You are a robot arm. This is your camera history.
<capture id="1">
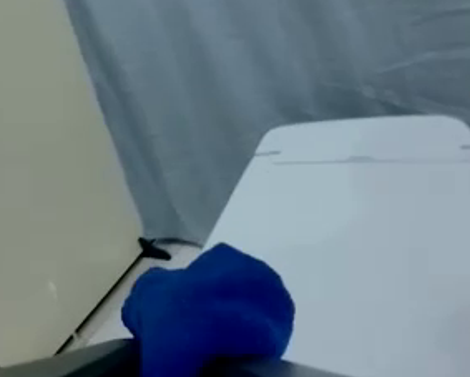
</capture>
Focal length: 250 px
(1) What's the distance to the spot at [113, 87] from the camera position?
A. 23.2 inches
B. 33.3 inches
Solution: B
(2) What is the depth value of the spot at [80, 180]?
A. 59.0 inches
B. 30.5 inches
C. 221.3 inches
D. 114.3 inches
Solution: B
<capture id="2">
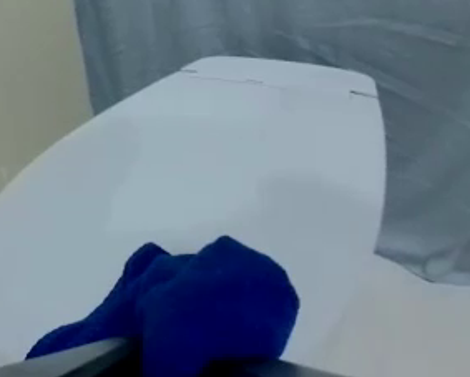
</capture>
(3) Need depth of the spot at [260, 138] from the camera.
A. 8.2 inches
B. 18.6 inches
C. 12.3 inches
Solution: C
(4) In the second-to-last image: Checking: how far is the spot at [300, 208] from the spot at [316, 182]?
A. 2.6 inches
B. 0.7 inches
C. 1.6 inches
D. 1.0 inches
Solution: A
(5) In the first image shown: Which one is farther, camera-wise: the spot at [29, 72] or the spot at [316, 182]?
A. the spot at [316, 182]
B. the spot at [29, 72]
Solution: B
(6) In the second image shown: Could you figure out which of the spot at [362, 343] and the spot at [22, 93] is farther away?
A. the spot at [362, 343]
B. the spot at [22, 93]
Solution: B
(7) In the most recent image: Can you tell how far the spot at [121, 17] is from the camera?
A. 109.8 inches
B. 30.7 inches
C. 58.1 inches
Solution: B
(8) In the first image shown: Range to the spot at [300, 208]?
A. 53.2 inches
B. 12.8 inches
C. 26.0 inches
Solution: B
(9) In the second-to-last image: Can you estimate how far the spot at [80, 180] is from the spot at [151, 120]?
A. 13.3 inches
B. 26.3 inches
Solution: A
